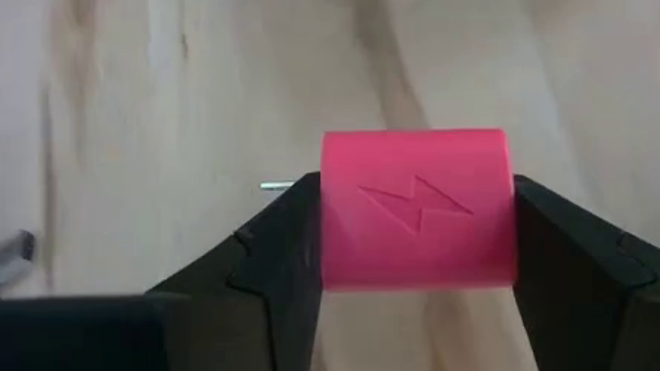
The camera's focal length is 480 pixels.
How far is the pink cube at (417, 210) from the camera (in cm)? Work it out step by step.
True size ≈ 3.1 cm
Endpoints: (416, 131), (419, 289)
Apparent size = √((419 − 416)² + (289 − 131)²) = 158 px
Distance from the camera = focal length × true size / apparent size = 480 × 3.1 / 158 = 9.4 cm
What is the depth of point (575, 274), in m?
0.072
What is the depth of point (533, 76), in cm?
15.7
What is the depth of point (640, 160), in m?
0.146
